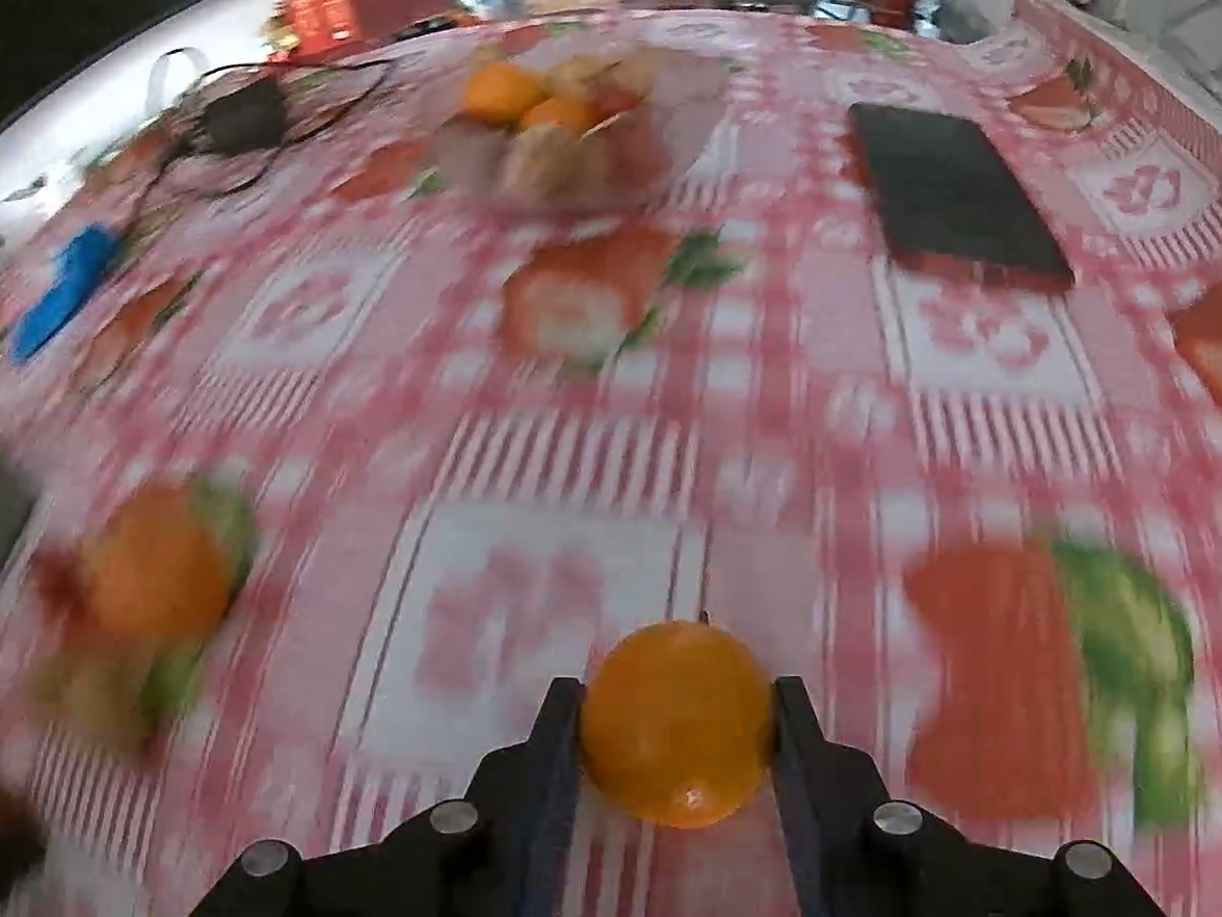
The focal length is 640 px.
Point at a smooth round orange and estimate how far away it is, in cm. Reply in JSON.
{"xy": [679, 705], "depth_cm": 9.6}
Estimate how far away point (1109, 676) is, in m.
0.125
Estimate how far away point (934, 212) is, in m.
0.214
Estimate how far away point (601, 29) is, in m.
0.396
